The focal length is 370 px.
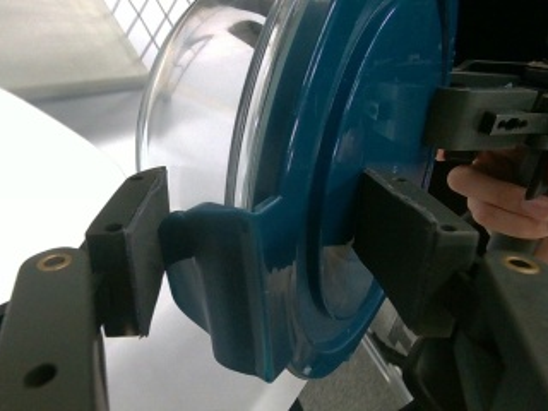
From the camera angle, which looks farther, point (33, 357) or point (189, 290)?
point (189, 290)

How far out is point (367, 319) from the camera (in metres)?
0.16

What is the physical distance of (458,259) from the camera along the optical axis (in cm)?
8.0

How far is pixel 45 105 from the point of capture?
0.836ft

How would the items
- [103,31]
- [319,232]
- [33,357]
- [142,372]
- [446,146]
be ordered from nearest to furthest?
[33,357] < [319,232] < [446,146] < [142,372] < [103,31]

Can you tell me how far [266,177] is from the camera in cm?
8.5

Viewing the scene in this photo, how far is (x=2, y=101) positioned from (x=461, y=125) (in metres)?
0.21

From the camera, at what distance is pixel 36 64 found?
0.25m

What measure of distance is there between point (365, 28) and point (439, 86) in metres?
0.08

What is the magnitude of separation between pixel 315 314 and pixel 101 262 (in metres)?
0.07

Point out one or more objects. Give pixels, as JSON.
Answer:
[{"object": "clear bowl", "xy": [197, 112]}]

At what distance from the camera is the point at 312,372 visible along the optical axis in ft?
0.40

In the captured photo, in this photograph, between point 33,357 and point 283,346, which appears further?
point 283,346

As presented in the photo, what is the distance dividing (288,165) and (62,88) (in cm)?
24.8

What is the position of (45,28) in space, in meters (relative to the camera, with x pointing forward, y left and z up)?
(0.266, 0.174, 0.135)

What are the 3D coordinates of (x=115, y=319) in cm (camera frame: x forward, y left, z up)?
(7.5, 3.3, -2.4)

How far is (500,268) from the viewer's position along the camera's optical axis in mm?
74

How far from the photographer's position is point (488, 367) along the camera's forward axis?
0.07 metres
